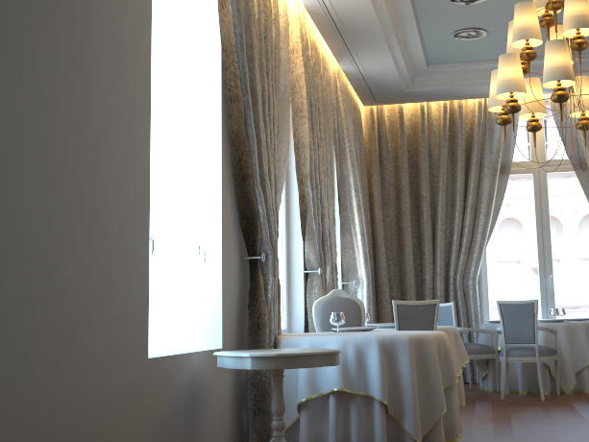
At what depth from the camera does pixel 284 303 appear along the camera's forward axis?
8.89m

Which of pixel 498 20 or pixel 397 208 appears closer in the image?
pixel 498 20

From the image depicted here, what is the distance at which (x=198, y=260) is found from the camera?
6267 mm

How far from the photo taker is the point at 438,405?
6.35m

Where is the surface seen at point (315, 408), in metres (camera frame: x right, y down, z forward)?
(0.16, 1.38, 6.35)

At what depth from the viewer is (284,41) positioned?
26.5ft

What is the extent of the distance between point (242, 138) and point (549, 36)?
3.10 meters

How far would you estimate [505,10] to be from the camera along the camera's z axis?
9381 millimetres

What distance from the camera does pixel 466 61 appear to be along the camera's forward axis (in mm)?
11300

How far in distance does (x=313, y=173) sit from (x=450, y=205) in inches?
160

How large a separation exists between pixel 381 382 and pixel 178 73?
9.03ft

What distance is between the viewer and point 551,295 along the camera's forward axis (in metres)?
12.2

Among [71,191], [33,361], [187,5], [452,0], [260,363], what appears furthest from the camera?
[452,0]

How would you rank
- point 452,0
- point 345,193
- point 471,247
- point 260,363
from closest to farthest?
point 260,363 → point 452,0 → point 345,193 → point 471,247

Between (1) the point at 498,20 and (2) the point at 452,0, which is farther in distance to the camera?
(1) the point at 498,20

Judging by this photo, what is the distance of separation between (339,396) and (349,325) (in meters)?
1.84

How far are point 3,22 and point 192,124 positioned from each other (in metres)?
2.95

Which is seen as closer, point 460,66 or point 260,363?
point 260,363

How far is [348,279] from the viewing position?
448 inches

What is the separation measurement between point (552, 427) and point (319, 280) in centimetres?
284

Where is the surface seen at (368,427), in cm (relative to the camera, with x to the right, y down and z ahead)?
(54, 150, 626)

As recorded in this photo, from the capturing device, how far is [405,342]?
6.32 metres

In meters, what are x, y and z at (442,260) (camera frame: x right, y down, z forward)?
(2.10, 0.56, 12.07)
